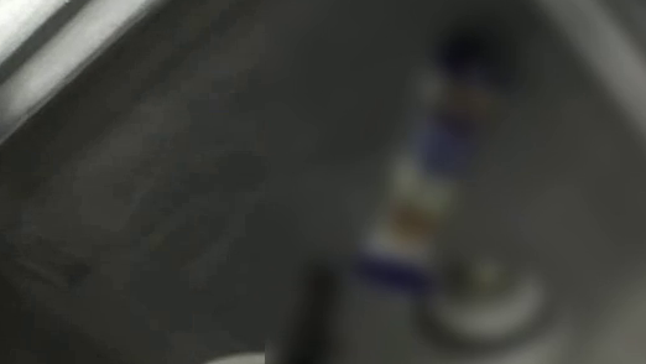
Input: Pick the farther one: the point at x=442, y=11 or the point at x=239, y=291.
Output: point at x=239, y=291
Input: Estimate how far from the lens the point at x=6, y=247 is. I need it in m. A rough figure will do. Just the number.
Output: 0.54
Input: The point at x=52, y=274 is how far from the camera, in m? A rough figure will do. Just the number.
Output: 0.55
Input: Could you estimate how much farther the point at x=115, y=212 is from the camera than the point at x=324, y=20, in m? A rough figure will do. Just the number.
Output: 0.08
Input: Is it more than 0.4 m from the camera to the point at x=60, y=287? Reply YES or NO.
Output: YES
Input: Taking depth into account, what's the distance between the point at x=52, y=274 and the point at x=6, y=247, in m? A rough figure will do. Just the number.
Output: 0.03
